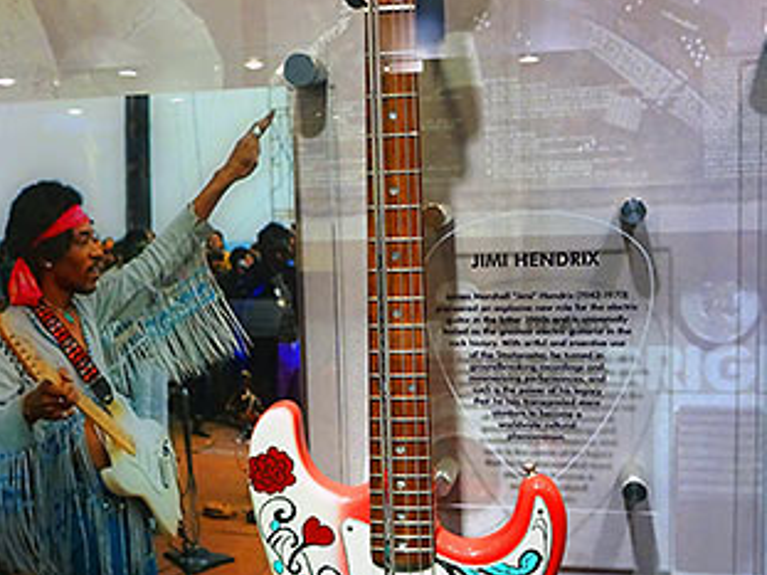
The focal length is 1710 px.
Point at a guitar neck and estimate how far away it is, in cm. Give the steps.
Pixel: (398, 304)
Opposite edges: (393, 8), (403, 566)
Apparent size = √((403 − 393)² + (566 − 8)²) = 558 px
True size ≈ 48.4 cm
Depth = focal length × true size ÷ apparent size = 1710 × 48.4 ÷ 558 = 148.3 cm
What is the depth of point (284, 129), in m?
1.607
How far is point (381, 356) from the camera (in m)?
1.490
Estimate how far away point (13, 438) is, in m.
1.697
